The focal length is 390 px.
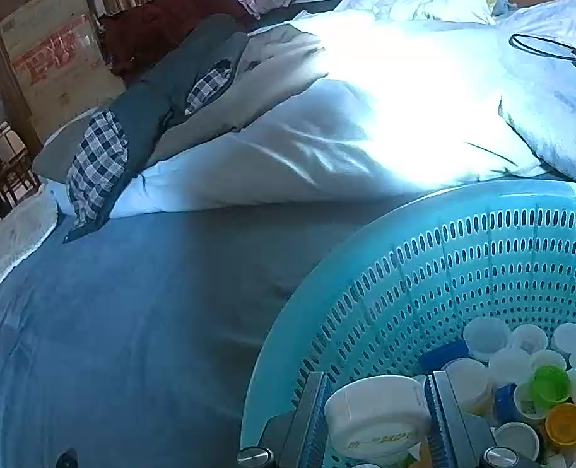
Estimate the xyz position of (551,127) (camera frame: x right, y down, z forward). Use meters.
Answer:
(0.308, -0.143, 0.380)

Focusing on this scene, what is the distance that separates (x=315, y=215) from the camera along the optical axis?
1.692 feet

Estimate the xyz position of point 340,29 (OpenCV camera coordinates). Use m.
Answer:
(0.110, -0.539, 0.914)

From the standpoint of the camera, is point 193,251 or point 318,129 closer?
point 193,251

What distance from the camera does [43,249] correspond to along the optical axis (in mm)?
763

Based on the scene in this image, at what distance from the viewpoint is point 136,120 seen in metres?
0.715

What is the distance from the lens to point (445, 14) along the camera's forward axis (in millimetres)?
841

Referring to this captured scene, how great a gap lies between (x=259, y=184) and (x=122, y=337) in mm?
287

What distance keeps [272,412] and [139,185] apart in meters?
0.606

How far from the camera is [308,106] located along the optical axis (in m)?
0.653

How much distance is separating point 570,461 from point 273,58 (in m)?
0.863

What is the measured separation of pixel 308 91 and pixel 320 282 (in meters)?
0.540

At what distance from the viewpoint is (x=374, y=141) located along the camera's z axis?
0.526 metres

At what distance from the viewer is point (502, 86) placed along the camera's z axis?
43.9cm

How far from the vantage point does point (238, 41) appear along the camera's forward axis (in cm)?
91.1

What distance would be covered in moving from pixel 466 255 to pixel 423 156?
231mm

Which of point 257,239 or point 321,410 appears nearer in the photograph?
point 321,410

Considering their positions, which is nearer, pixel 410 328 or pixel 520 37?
pixel 410 328

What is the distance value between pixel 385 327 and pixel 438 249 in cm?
7.2

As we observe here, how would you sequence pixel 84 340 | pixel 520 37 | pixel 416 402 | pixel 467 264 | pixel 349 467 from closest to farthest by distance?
pixel 416 402 → pixel 349 467 → pixel 467 264 → pixel 84 340 → pixel 520 37

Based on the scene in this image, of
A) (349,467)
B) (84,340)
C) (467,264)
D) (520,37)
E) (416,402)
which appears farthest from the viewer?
(520,37)

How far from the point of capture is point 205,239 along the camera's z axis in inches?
21.62

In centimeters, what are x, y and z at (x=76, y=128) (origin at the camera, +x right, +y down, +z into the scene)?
(-53.9, -27.4, 84.7)
